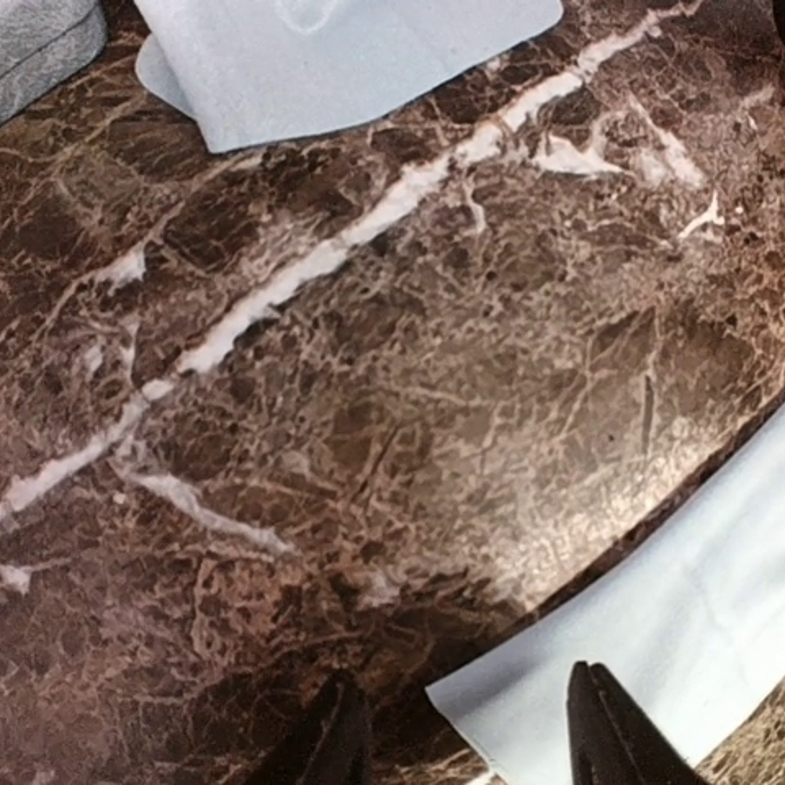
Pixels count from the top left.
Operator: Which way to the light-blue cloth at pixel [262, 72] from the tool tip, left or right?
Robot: left
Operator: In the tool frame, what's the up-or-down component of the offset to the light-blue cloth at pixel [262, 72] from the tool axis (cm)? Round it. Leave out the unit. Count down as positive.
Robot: -11
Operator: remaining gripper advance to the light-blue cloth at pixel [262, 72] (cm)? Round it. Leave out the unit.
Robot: 4
